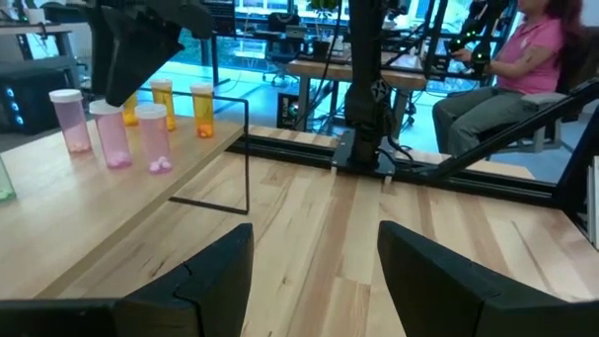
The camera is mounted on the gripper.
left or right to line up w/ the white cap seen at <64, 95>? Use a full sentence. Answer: With the gripper as reference, the white cap seen at <64, 95> sits to the left.
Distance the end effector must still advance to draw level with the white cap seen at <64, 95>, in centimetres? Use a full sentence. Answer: To be level with the white cap seen at <64, 95>, the gripper must still advance 21.9 cm.
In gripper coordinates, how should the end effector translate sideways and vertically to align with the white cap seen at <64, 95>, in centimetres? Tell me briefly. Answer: Go 22.6 cm to the left and 2.9 cm up.
